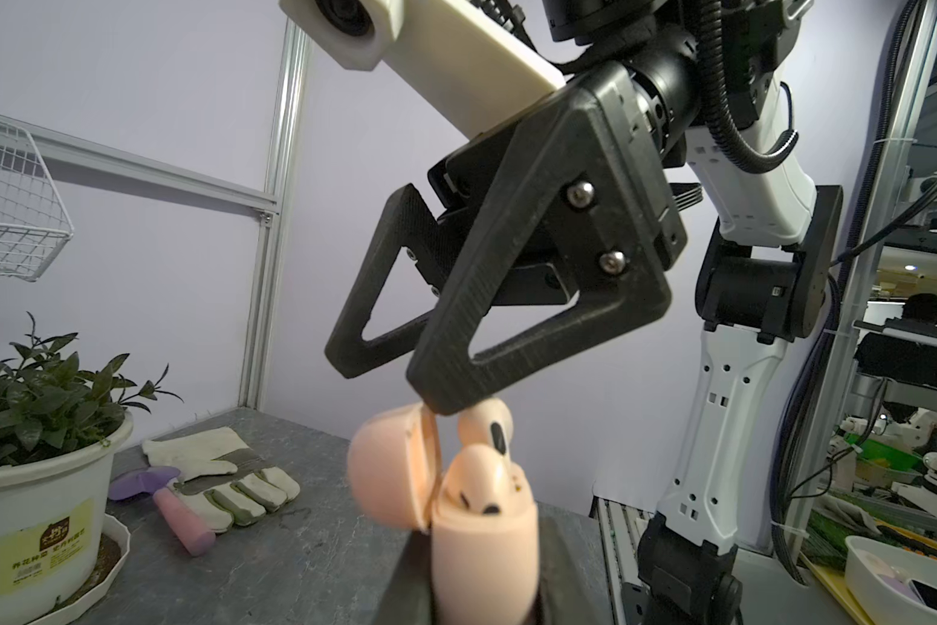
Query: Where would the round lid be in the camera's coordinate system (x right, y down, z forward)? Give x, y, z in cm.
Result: (-1.6, 2.9, 8.0)
